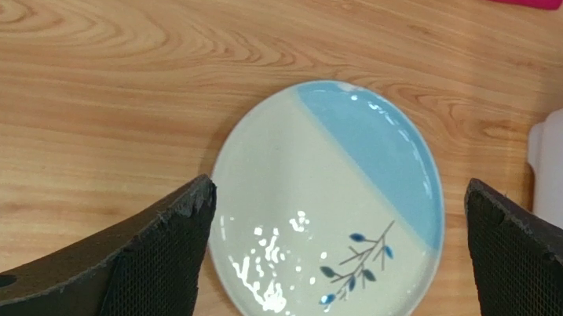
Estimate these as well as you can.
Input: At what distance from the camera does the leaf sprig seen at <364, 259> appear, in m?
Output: 0.410 m
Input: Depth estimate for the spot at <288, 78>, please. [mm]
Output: 410 mm
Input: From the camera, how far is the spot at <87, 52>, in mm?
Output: 353 mm
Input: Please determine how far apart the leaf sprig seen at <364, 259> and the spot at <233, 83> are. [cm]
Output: 17.3 cm
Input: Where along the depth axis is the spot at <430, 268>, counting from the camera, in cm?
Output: 42.9 cm
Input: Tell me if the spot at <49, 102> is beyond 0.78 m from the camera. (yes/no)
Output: no
